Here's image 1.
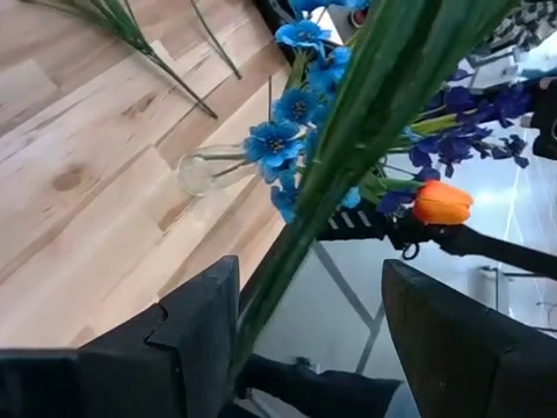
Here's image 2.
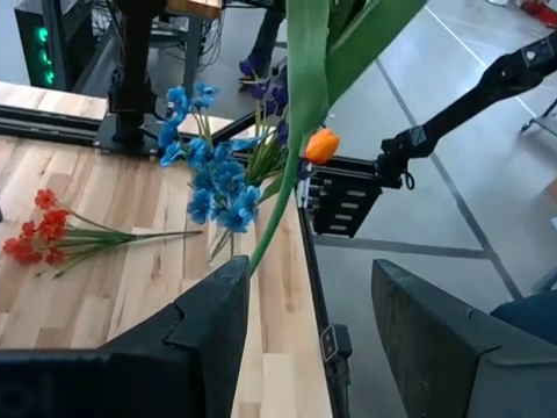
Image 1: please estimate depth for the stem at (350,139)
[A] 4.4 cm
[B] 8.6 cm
B
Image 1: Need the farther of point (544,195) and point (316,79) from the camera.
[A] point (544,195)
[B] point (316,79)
A
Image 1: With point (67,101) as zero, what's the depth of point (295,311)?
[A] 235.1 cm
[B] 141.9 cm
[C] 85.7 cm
B
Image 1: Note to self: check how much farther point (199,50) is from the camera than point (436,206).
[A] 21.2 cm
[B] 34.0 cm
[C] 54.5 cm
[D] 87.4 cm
A
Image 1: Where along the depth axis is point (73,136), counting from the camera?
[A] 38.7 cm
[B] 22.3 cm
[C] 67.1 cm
A
